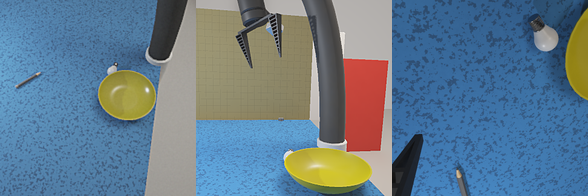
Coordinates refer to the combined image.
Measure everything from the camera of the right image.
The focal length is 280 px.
the bulb @ 543,33 offset from the fingertips along pointing direction: 9.3 inches
the pencil @ 461,183 depth: 18.4 inches
fingertip-to-pencil @ 461,183 lateral offset: left by 2.7 inches
